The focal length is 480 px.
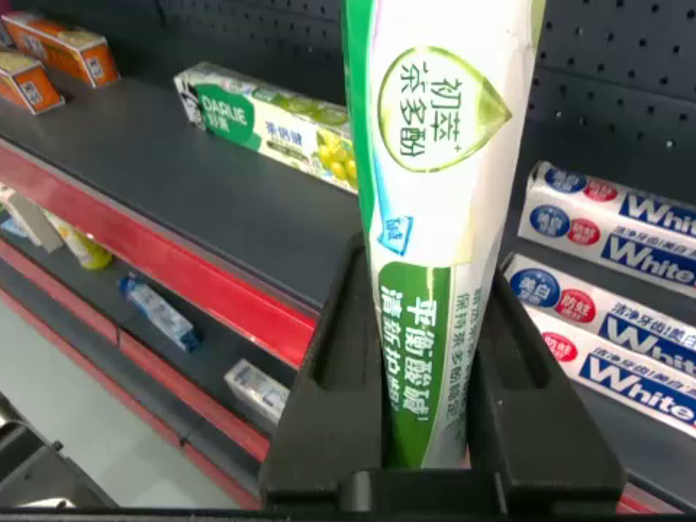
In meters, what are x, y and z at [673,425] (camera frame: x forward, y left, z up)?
(0.234, -0.170, -0.086)

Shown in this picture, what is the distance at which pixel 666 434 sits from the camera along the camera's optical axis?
0.233 metres

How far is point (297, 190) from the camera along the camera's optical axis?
42.0cm

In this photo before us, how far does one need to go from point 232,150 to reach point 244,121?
0.132ft

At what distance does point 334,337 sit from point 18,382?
6.123ft

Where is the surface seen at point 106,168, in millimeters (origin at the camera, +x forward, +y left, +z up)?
(481, 236, 90)

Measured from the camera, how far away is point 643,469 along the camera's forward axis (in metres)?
0.225

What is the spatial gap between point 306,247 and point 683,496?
27.7 cm

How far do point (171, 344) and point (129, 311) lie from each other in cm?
13.5

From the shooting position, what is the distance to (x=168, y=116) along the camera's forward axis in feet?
1.775

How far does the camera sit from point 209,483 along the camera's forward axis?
50.63 inches

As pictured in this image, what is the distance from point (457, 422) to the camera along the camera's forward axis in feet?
0.268

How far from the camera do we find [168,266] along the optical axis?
1.335 feet

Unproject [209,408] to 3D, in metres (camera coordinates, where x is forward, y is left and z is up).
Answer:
(0.806, 0.229, -0.246)

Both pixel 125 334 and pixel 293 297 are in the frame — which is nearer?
pixel 293 297

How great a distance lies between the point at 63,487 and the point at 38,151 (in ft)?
1.099

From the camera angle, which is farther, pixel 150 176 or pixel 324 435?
pixel 150 176

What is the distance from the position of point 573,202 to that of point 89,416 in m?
1.571

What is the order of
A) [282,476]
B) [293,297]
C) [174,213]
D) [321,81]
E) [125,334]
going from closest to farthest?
[282,476], [293,297], [174,213], [321,81], [125,334]

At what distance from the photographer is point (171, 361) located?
2.770ft

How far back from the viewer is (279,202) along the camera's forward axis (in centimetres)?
41.3

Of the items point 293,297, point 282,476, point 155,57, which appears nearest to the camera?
point 282,476

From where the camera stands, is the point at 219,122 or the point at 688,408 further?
the point at 219,122
